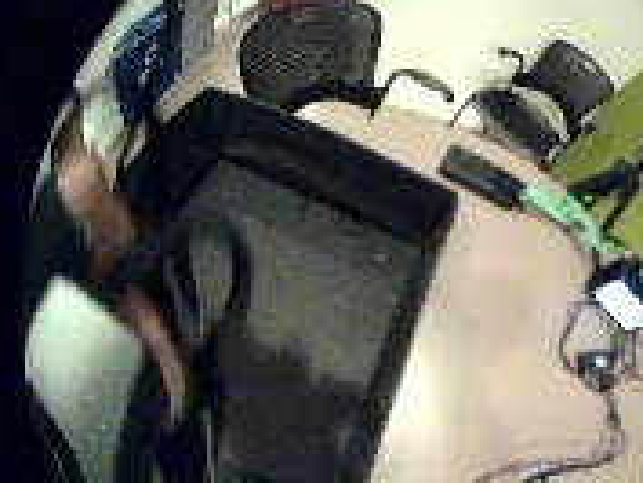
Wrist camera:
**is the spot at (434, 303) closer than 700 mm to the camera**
yes

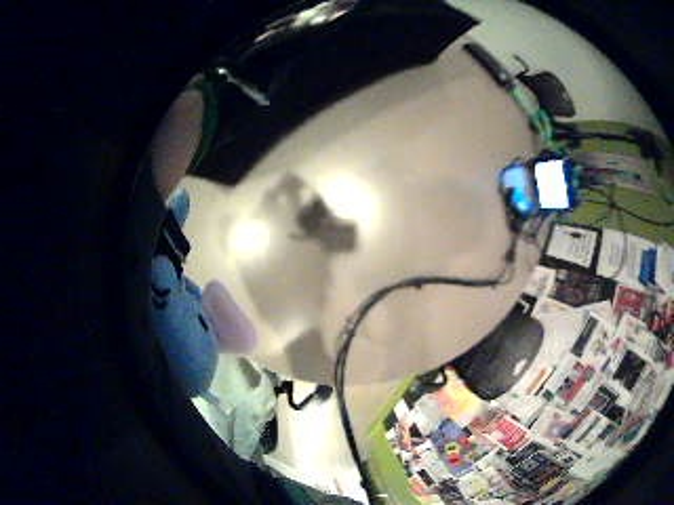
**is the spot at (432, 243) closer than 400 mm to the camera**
yes

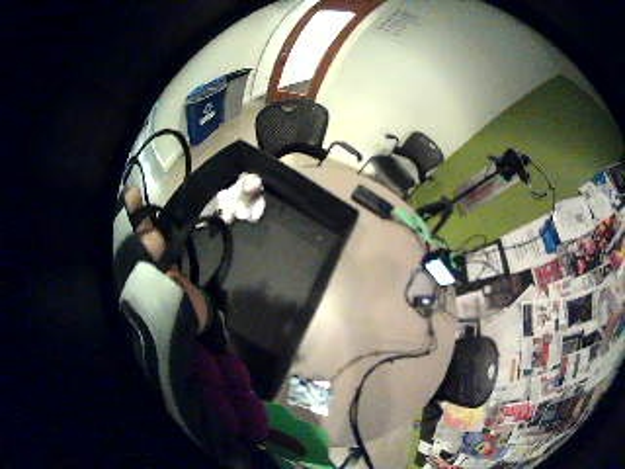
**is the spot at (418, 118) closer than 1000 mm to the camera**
no

